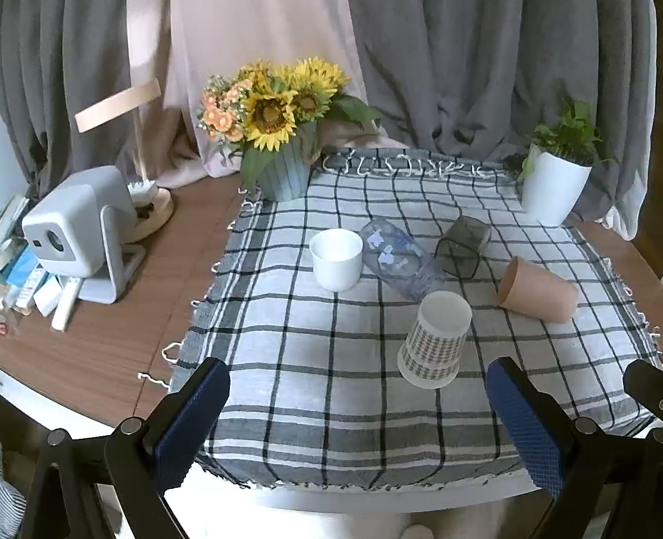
Determine whether the wooden table at x=106, y=333 is positioned at a distance of less than 20 centimeters from the camera. Reply YES or NO.

NO

What's the camera's distance to the white cup at x=336, y=259? Round it.

41 centimeters

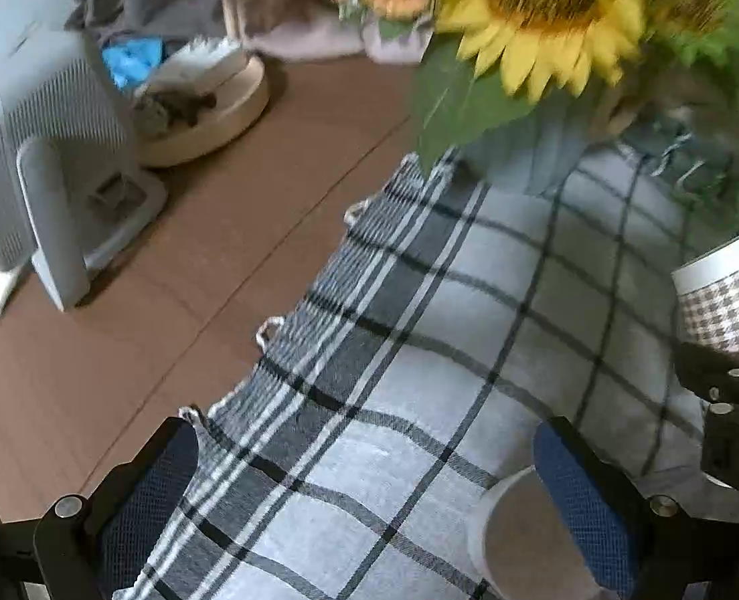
Determine whether the spot at pixel x=278, y=146 is positioned at a distance of less than 60 centimeters from the camera. Reply YES or NO.

YES

What's the camera's distance to the brown table at x=101, y=330? Round it.

27 centimeters

